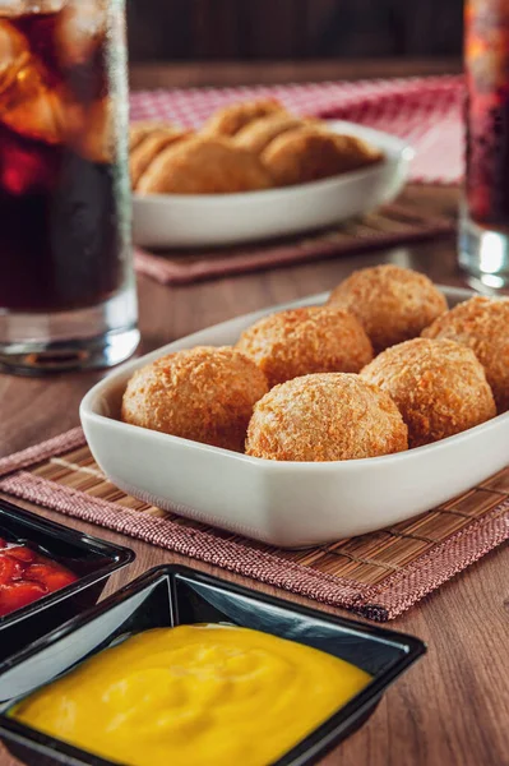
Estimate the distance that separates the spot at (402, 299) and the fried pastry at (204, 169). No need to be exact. 11 inches
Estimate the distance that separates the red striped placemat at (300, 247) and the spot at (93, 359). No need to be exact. 9 inches
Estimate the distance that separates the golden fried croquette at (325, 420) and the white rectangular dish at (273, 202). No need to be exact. 14 inches
